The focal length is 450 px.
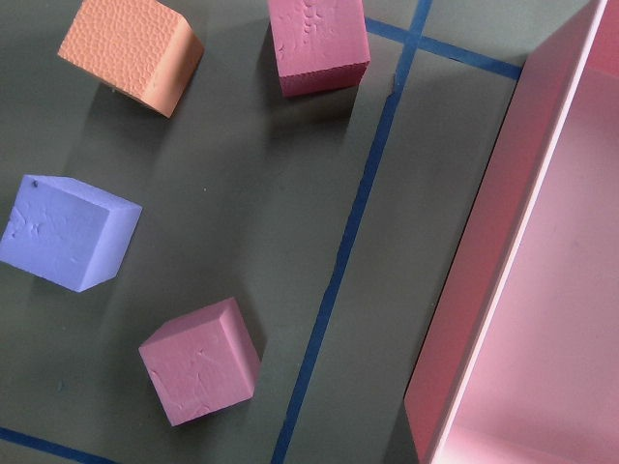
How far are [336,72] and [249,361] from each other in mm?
212

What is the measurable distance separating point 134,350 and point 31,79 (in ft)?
0.737

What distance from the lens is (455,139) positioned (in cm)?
34.8

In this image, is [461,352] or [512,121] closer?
[461,352]

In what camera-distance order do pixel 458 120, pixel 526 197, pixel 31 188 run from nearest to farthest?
pixel 526 197 < pixel 31 188 < pixel 458 120

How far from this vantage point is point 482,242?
0.304 meters

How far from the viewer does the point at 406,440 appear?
1.197 feet

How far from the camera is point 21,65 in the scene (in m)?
0.340

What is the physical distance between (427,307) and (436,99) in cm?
16.4

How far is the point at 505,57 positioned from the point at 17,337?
1.450ft

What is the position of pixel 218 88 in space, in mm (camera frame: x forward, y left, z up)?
(343, 71, 109)

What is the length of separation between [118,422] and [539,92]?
15.70 inches

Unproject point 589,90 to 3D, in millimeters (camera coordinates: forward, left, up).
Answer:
(345, -216, 109)

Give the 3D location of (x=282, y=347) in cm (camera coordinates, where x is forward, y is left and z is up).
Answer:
(35.8, 2.2, -9.4)

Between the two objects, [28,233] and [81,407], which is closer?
[28,233]

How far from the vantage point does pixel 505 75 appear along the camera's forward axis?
0.345 m

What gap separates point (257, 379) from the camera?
360 millimetres

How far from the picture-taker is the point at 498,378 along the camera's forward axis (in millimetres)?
360

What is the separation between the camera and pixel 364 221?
0.352m

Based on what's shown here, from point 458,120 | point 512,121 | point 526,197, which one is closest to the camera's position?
point 526,197

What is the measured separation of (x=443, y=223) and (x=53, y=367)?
33.2 centimetres

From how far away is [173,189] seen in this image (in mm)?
349

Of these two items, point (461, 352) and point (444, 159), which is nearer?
point (461, 352)
